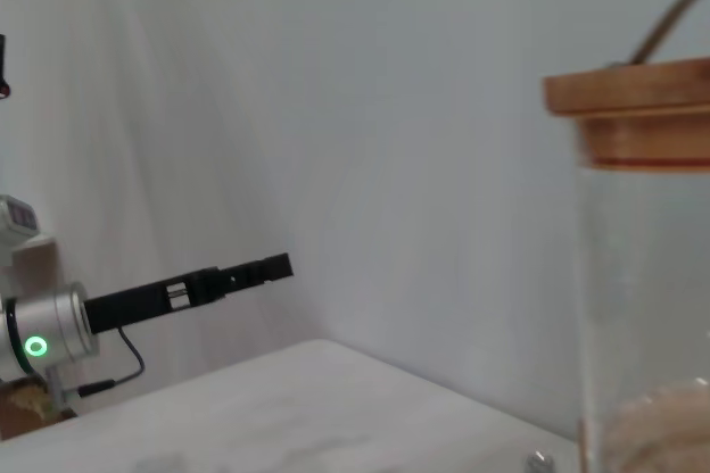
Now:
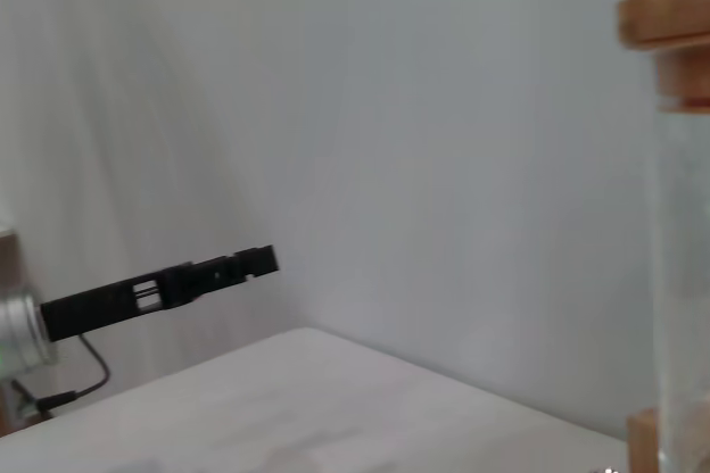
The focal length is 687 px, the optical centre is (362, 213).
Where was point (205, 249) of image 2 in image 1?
[231, 259]
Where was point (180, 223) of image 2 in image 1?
[209, 234]
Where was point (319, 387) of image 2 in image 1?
[330, 390]
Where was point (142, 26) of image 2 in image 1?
[180, 52]
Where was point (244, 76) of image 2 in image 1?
[270, 101]
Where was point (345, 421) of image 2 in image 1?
[352, 422]
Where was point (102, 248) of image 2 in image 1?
[137, 256]
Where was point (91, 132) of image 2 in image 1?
[130, 147]
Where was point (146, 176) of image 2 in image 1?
[179, 190]
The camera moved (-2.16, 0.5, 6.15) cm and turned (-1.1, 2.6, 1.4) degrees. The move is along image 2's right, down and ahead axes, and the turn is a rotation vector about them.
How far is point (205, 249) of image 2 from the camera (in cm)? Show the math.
Same point in image 1: (231, 259)
Lens distortion: small
Corrected for the turn = (231, 259) rotated by (1.1, -2.6, -1.4) degrees = (200, 250)
Shift in x = 200 - 205 = -5 px, too small to triangulate
Depth by eye ≈ 106.2 cm
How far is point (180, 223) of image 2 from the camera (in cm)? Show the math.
Same point in image 1: (209, 234)
Lens distortion: small
Corrected for the turn = (209, 234) rotated by (1.1, -2.6, -1.4) degrees = (176, 225)
Shift in x = 176 - 180 = -4 px, too small to triangulate
Depth by eye ≈ 110.2 cm
